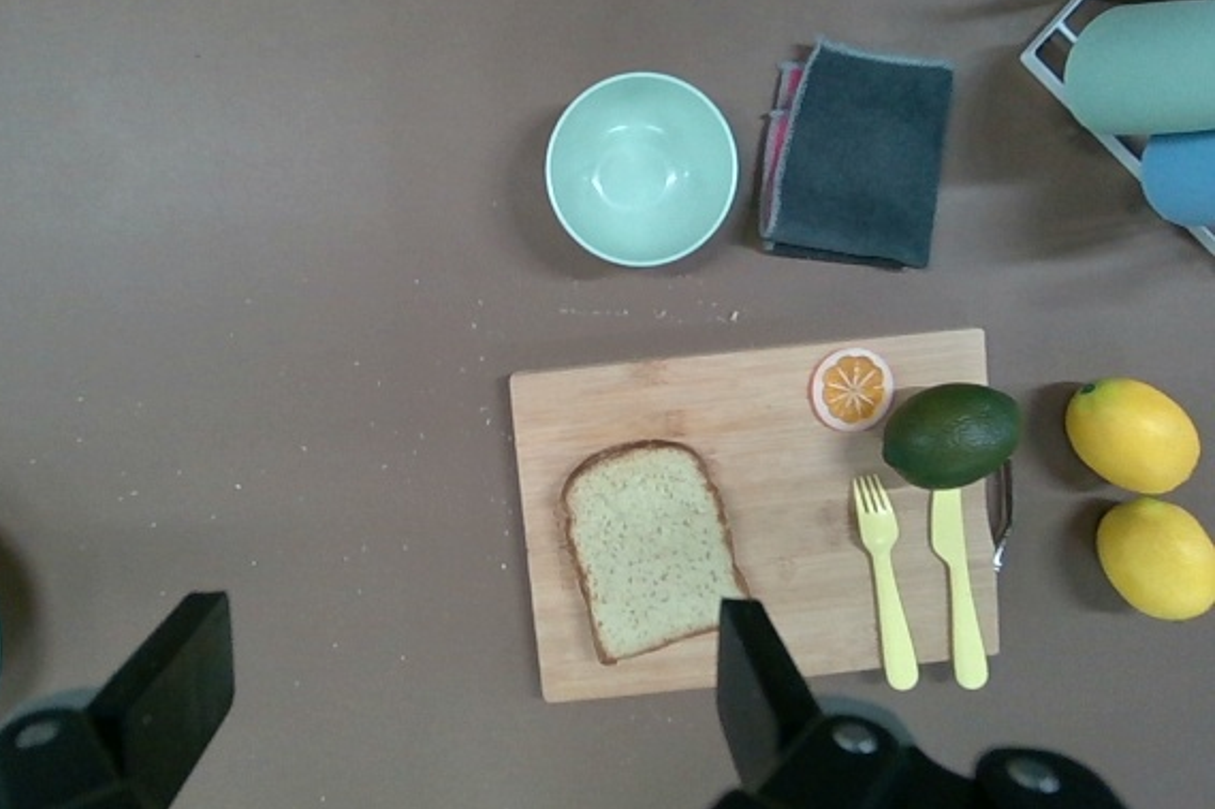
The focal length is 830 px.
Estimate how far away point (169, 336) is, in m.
0.576
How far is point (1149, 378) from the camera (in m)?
0.579
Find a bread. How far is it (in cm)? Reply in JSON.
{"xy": [648, 532], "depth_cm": 57.4}
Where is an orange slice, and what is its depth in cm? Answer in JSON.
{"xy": [853, 383], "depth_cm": 56.3}
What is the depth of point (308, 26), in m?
0.559
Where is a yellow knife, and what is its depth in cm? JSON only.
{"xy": [947, 504], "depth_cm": 57.1}
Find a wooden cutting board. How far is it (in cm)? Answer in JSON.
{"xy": [780, 468], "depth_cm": 57.1}
